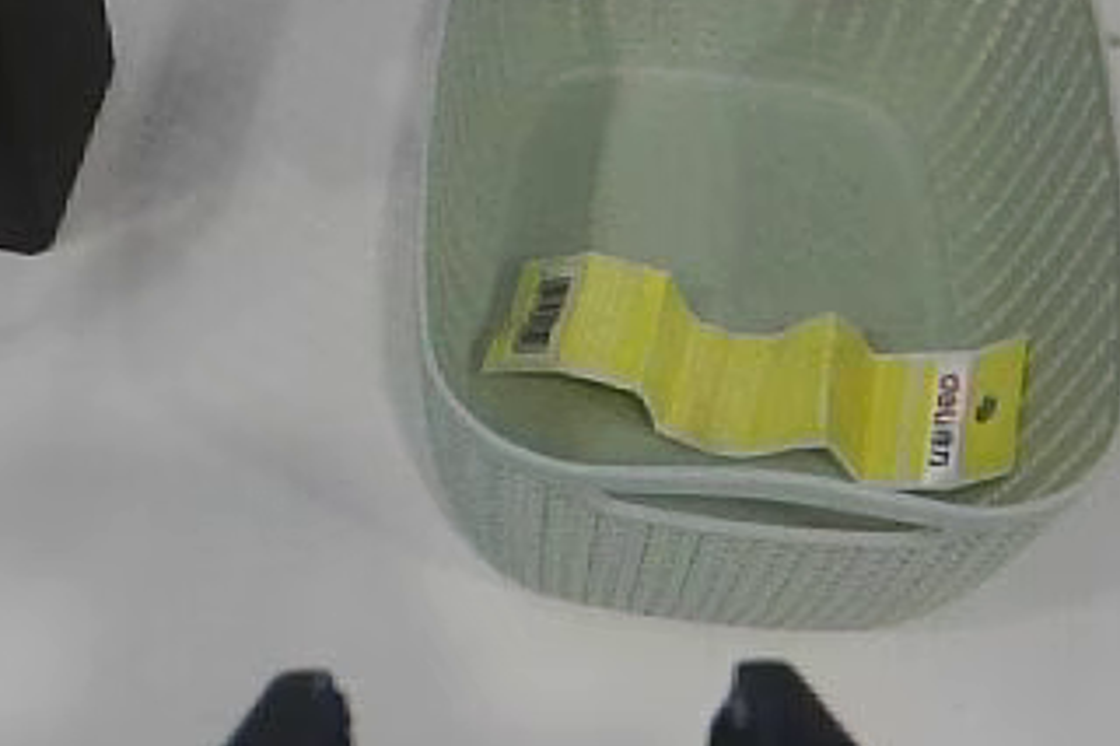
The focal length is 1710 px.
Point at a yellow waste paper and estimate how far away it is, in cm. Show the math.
Pixel: (908, 422)
Opposite edges: (507, 323), (1017, 427)
Apparent size = √((1017 − 507)² + (427 − 323)²) = 520 px
Actual size ≈ 13.0 cm
Distance from the camera = focal length × actual size / apparent size = 1710 × 13.0 / 520 = 42.8 cm
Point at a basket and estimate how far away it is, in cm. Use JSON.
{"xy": [792, 75], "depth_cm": 50.9}
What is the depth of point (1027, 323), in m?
0.423
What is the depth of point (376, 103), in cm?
50.2
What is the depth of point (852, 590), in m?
0.376
